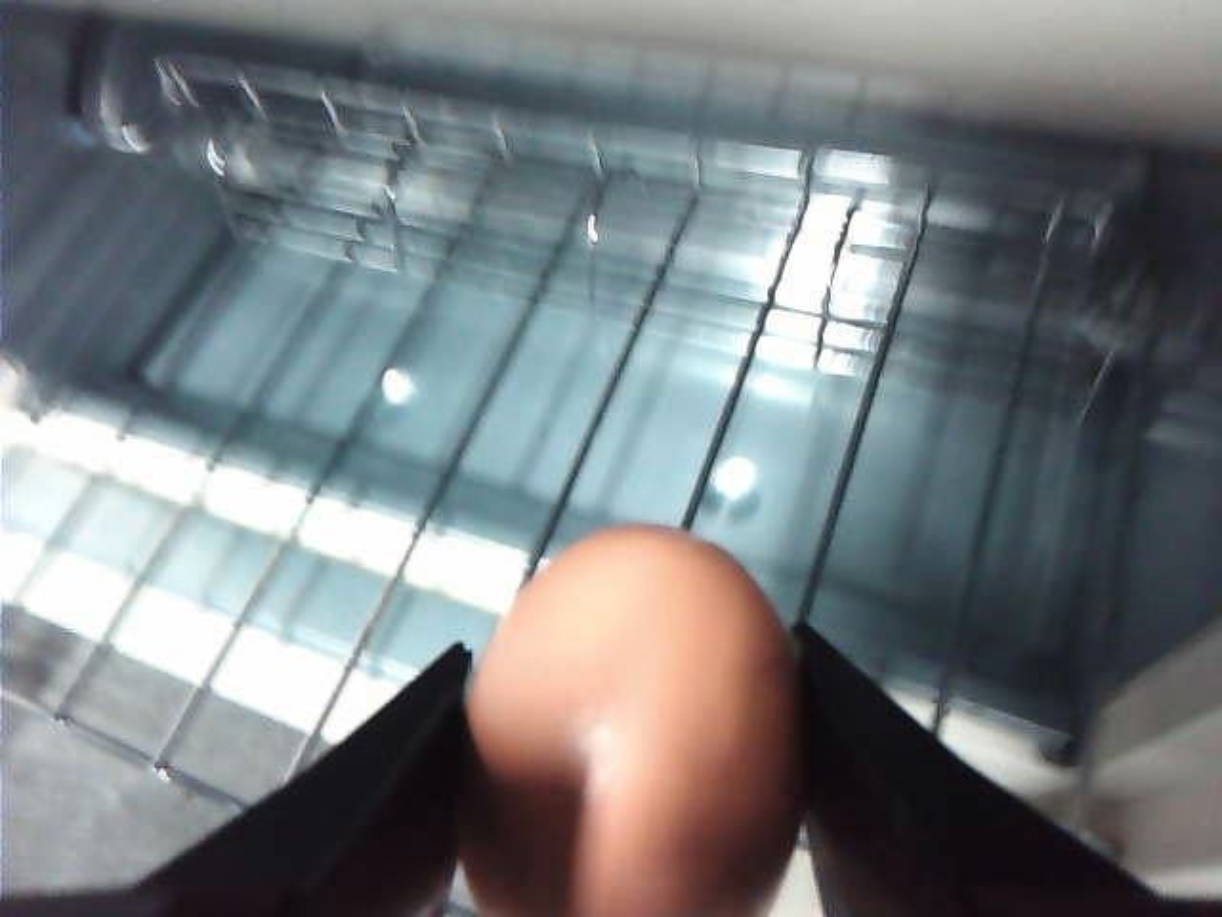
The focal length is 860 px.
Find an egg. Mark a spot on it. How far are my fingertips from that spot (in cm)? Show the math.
Where the fingertips would meet: pixel (633, 662), depth ≈ 12.3 cm
Egg: pixel (634, 774), depth ≈ 9.1 cm
Ahead = object depth - fingertip depth = 9.1 - 12.3 = -3.2 cm
Right of the fingertips ≈ 0.0 cm
Down from the fingertips ≈ 0.4 cm
Straight-line distance = √(ahead² + right² + down²) = √((-3.2)² + 0.0² + 0.4²) = 3.2 cm
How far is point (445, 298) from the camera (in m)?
0.27
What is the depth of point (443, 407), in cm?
24.5
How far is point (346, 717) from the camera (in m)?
0.20
